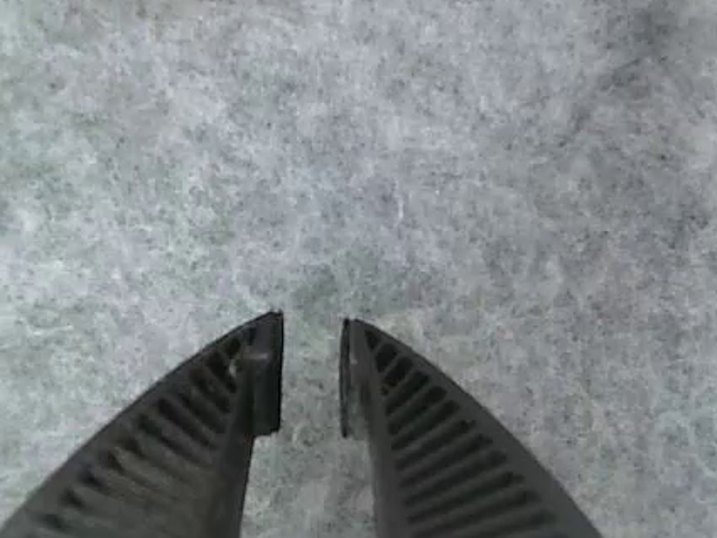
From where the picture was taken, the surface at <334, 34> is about 16 centimetres away.
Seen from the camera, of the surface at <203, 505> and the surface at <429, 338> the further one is the surface at <429, 338>.
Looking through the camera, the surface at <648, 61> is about 16 centimetres away.
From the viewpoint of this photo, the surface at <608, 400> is 16 centimetres away.
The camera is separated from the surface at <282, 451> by 15 centimetres.
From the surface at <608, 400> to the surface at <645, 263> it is 3 centimetres.
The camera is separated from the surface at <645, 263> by 16 centimetres.
